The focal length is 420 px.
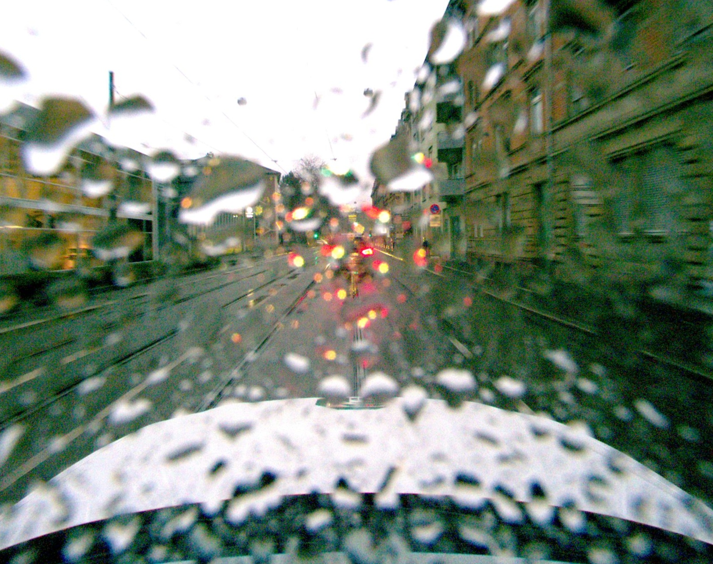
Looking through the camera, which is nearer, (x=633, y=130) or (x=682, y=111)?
(x=682, y=111)

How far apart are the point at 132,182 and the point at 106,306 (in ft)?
66.1

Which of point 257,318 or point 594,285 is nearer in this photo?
point 257,318

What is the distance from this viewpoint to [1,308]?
971cm

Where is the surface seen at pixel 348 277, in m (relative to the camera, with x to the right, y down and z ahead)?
(-0.36, -0.25, 16.84)

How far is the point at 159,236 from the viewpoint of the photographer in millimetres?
28457

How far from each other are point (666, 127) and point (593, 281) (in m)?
4.44

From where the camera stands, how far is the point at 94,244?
26.8 metres

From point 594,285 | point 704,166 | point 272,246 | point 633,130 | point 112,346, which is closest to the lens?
point 112,346

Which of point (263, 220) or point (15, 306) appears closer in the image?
point (15, 306)

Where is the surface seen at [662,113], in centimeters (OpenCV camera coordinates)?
(648, -355, 879)

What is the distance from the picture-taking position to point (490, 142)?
19611mm

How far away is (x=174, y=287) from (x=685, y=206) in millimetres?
14374

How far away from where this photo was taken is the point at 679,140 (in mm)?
8365

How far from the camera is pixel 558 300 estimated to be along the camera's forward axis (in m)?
9.27

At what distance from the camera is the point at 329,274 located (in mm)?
16804

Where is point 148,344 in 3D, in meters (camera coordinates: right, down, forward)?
(-3.16, 0.91, 6.39)

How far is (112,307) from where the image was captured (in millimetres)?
10190

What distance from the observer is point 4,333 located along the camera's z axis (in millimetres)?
7458

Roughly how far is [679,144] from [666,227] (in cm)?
192

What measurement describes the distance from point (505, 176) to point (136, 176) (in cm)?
2162

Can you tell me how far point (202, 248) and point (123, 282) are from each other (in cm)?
2272

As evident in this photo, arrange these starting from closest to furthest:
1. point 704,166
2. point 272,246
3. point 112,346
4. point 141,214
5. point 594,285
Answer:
1. point 112,346
2. point 704,166
3. point 594,285
4. point 141,214
5. point 272,246
